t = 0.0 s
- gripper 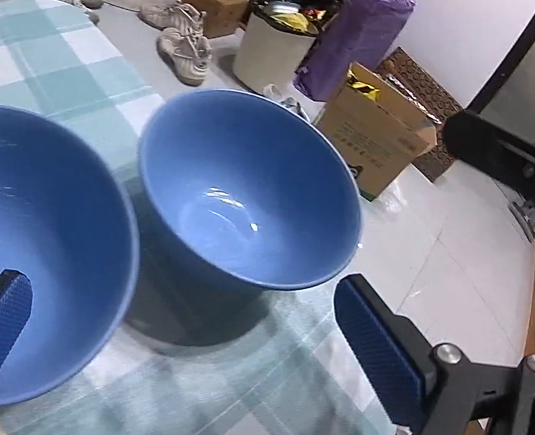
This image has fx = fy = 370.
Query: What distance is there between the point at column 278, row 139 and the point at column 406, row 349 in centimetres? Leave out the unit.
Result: 30.2
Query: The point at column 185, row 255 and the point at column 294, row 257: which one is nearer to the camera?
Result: point at column 185, row 255
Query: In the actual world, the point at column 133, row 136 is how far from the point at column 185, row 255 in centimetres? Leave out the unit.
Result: 20.2
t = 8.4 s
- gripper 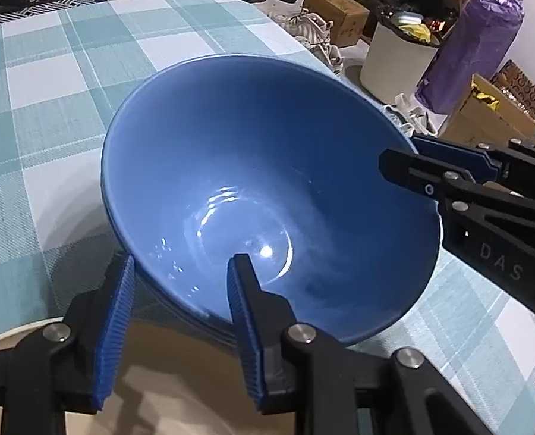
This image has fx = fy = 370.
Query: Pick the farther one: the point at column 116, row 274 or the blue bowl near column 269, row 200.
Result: blue bowl near column 269, row 200
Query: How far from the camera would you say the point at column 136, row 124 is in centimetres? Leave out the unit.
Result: 17.7
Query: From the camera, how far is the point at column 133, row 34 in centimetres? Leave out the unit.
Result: 42.5
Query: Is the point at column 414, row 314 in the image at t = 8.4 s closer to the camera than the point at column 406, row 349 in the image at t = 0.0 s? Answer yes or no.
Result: No.
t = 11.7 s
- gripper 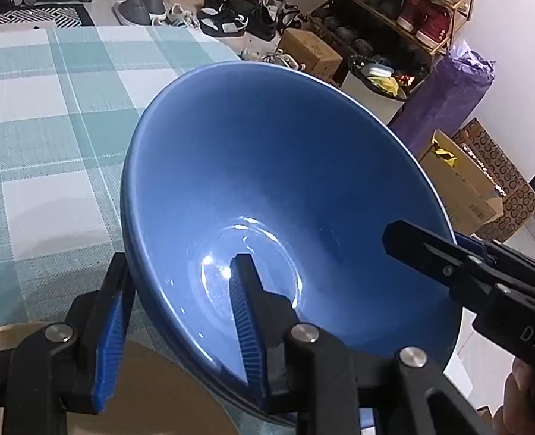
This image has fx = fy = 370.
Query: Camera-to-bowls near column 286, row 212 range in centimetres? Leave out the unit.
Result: 22.3
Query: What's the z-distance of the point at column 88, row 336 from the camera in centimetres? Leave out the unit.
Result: 7.9
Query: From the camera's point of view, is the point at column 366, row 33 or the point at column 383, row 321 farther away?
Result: point at column 366, row 33
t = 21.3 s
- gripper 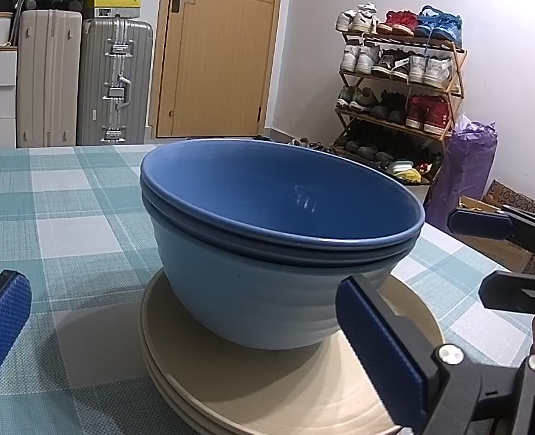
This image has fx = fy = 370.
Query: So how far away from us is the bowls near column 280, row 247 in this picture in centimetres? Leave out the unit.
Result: 15.1
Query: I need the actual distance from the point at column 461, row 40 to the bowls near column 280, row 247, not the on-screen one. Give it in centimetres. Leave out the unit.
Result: 243.4
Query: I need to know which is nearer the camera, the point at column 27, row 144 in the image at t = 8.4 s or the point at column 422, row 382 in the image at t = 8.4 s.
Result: point at column 422, row 382 in the image at t = 8.4 s
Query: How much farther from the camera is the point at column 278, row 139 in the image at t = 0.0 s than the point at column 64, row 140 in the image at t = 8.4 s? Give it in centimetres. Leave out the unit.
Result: 5.8
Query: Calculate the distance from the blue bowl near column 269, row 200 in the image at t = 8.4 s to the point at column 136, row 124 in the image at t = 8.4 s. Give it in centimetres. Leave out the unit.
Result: 10.4
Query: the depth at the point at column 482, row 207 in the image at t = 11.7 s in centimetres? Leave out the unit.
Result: 124.2
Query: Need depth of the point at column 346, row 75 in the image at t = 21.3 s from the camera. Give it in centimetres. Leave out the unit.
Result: 245.8
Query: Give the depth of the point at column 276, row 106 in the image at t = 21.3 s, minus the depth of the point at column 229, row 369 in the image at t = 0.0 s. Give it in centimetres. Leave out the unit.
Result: 305.8
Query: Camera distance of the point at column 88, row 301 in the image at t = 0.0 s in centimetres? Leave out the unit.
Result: 21.4
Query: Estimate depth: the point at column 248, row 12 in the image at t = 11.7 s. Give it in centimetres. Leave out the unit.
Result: 195.4
